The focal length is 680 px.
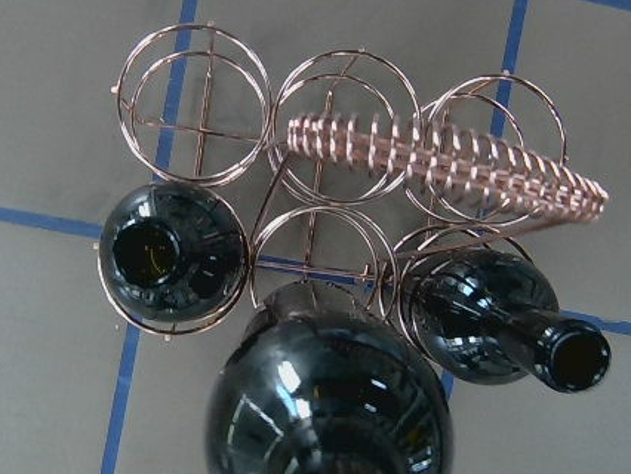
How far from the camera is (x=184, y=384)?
1.636 feet

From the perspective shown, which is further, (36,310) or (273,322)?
(36,310)

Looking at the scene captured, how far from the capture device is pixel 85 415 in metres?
0.492

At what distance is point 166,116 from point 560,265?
0.315 meters

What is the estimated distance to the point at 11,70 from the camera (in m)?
0.483

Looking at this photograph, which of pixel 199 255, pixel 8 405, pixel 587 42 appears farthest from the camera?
pixel 587 42

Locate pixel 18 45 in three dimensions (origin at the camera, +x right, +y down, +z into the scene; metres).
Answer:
(-0.209, -0.135, 0.484)

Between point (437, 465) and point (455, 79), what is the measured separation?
1.264 feet

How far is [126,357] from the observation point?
49.4cm

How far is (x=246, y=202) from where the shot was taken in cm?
50.1

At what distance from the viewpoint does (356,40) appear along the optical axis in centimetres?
50.8

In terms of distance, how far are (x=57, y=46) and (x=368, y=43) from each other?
0.222 metres

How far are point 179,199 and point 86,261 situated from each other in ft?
0.602

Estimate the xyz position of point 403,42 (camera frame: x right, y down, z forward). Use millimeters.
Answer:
(64, -142, 511)

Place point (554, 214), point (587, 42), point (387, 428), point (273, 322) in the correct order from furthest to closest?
1. point (587, 42)
2. point (273, 322)
3. point (554, 214)
4. point (387, 428)

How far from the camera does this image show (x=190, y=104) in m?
0.496

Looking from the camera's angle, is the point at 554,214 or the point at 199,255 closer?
the point at 554,214

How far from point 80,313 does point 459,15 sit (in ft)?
1.156

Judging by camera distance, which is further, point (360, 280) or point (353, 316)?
point (360, 280)

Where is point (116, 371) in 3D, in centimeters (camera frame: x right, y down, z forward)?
(-14.6, 9.8, 49.4)

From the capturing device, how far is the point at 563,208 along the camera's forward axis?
0.194 meters

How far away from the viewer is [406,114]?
0.510 m

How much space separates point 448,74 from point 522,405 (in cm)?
25.6
